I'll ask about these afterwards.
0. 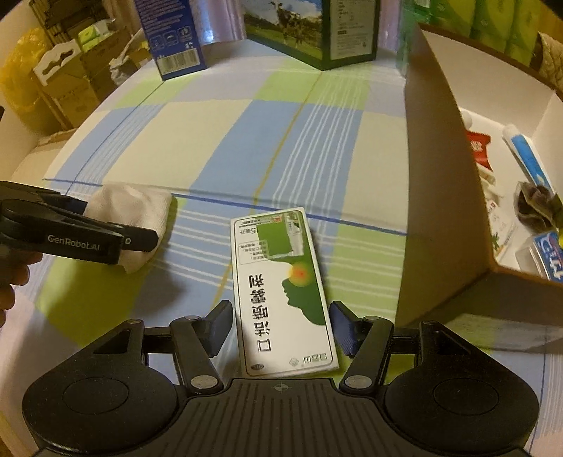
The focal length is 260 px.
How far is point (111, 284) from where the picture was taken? 8.1 in
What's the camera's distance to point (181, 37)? 12.8 in
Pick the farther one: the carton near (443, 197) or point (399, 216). point (399, 216)
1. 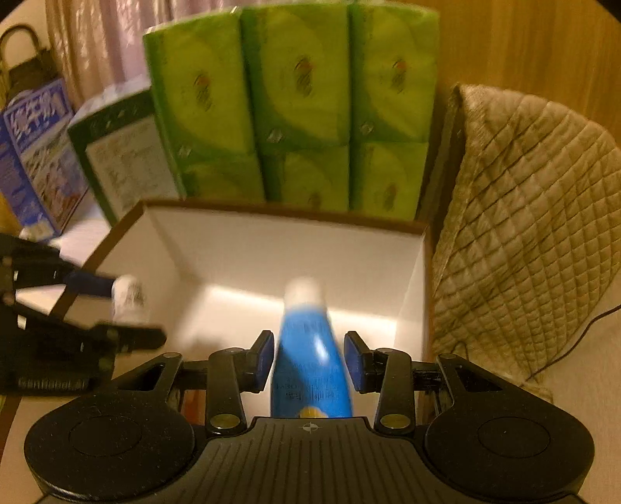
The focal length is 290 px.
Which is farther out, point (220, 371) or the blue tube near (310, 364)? the blue tube near (310, 364)
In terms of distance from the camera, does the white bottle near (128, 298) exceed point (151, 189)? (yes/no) no
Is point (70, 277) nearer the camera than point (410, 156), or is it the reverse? point (70, 277)
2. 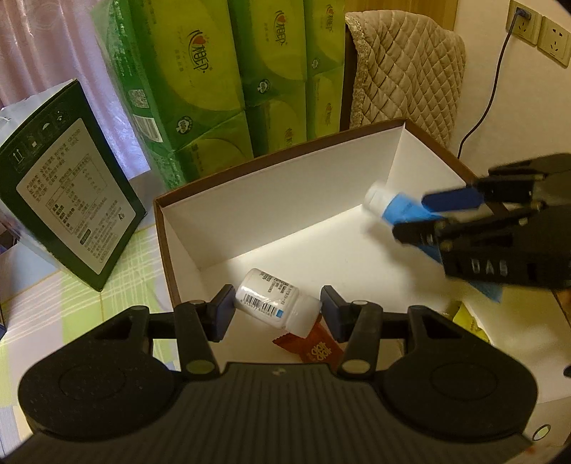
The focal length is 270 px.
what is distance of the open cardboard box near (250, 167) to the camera 7.8 in
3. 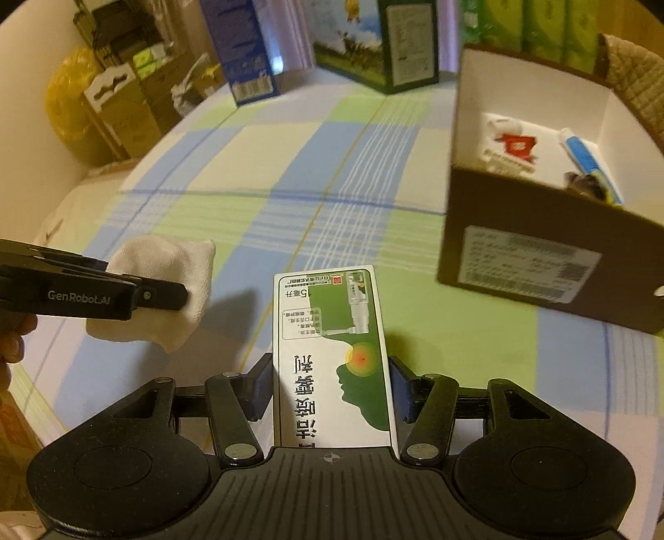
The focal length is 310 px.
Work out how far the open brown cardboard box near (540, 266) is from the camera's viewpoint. 7.2 in
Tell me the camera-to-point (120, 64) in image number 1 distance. 37.8 in
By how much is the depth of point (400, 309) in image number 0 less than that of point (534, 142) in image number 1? 3.2 in
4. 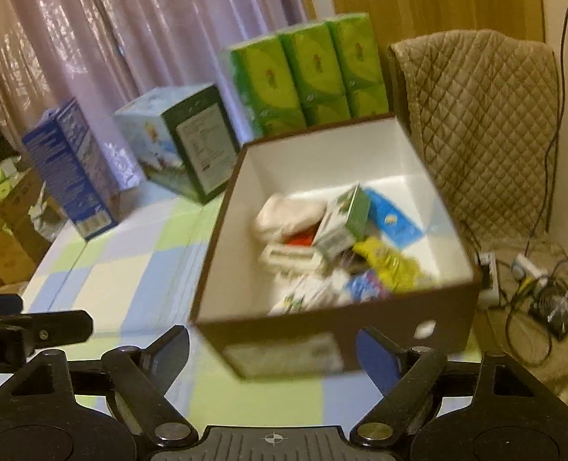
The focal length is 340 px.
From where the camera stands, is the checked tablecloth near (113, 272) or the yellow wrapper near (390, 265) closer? the yellow wrapper
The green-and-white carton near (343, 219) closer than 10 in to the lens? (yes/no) no
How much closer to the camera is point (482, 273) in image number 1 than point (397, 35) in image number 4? 8.5 in
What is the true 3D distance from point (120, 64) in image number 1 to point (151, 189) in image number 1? 53.6 in
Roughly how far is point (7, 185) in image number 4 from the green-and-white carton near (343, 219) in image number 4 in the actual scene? 62.5 in
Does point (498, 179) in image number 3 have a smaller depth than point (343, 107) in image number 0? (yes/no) yes
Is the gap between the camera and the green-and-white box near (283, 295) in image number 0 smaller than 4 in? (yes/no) no
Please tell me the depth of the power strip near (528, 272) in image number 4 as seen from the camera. 25.1 in
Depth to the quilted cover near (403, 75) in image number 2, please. 15.3 in
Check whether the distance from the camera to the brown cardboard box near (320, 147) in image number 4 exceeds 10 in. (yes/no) yes
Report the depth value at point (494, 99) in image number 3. 14.2 in
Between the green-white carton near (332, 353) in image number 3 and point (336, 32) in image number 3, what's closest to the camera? the green-white carton near (332, 353) in image number 3
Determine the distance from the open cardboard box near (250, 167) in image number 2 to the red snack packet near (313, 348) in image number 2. 6.0 in
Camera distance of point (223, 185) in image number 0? 9.7 in
